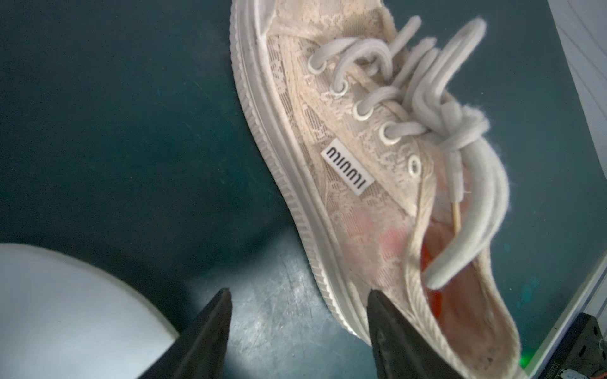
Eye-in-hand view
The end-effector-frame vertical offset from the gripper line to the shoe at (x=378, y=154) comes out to 5.3 cm up.
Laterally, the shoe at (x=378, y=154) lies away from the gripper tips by 3.9 cm right.
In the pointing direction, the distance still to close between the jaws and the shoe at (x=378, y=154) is 4.2 cm.
